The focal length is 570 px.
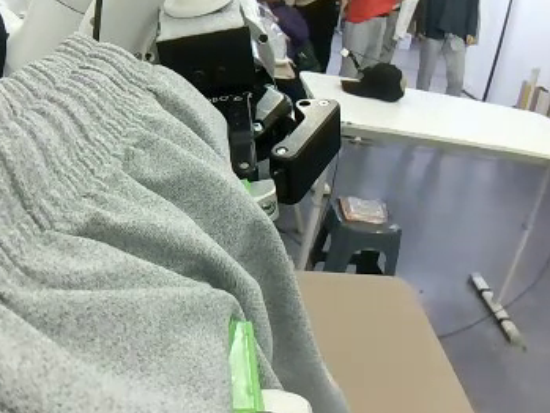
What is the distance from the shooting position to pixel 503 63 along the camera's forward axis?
213.54 inches

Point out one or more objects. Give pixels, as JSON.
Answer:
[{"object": "training pants", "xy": [38, 265]}]

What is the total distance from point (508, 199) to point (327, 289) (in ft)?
10.405

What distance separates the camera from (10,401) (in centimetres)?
7.6

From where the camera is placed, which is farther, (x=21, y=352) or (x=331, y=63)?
(x=331, y=63)

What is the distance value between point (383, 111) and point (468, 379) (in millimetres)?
1055

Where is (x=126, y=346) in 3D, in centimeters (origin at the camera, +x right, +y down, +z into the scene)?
(-2.6, 2.5, 9.8)

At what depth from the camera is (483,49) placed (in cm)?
571.4

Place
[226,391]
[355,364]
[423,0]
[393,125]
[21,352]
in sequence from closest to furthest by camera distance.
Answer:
[21,352] < [226,391] < [355,364] < [393,125] < [423,0]

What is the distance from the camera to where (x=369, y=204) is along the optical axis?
226.3cm

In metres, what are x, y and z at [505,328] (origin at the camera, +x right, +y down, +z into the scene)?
(1.012, 0.530, 2.336)

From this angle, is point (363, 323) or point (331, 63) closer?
point (363, 323)

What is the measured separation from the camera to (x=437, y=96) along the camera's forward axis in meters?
2.299

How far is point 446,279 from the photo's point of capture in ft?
8.748

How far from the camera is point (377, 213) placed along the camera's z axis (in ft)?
7.248

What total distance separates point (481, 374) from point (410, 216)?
4.300ft

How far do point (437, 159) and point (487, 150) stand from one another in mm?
2378

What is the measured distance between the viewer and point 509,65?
5.346 meters
